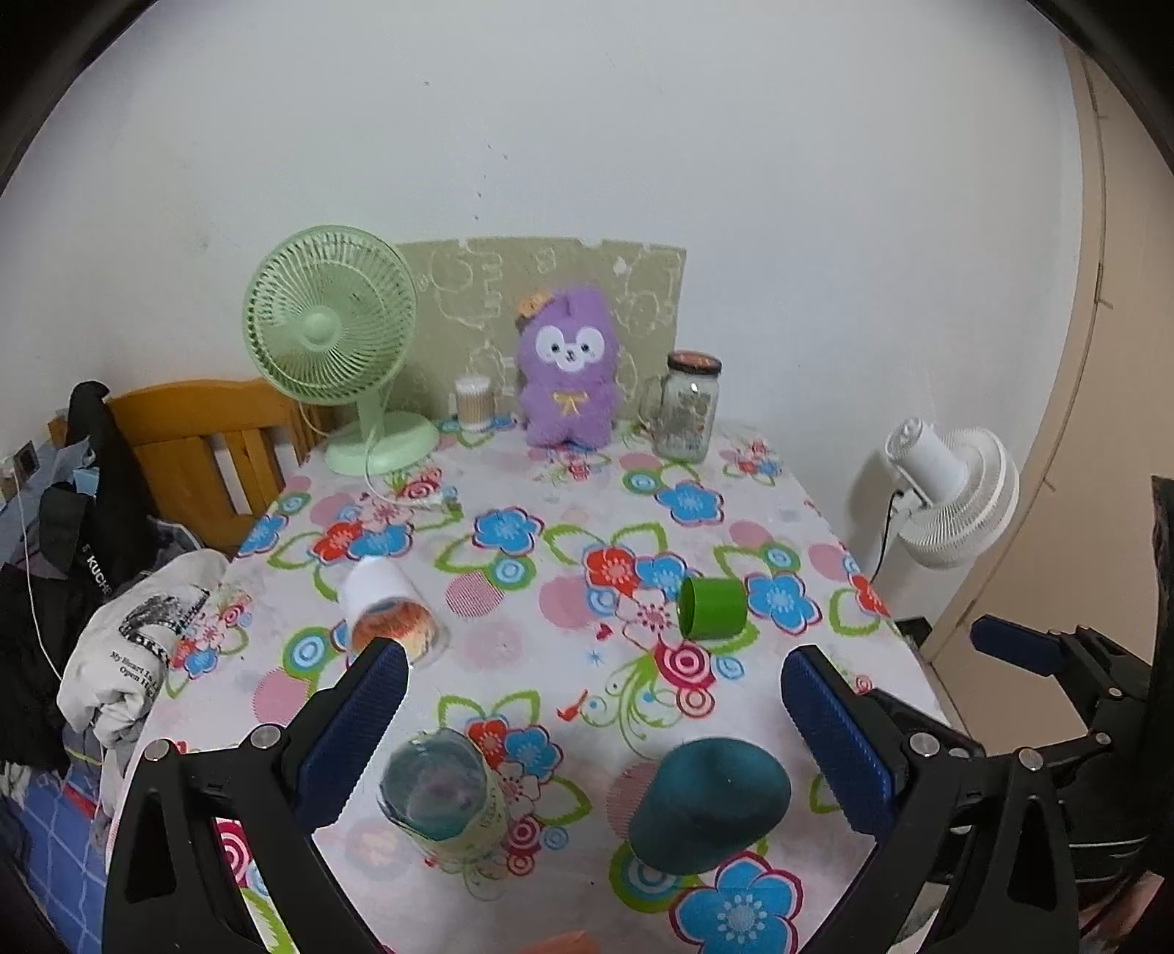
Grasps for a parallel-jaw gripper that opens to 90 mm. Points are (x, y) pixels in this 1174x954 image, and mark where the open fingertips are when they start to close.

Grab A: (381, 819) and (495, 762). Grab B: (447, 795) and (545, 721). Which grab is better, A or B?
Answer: A

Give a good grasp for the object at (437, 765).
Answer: [[384, 838], [504, 764]]

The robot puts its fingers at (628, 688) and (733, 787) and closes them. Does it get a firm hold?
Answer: No

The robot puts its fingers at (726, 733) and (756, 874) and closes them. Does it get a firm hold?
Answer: Yes

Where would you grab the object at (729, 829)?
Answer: [[646, 754], [771, 855]]

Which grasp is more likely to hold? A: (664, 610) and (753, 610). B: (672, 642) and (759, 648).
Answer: A

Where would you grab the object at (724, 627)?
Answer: [[664, 597], [754, 627]]

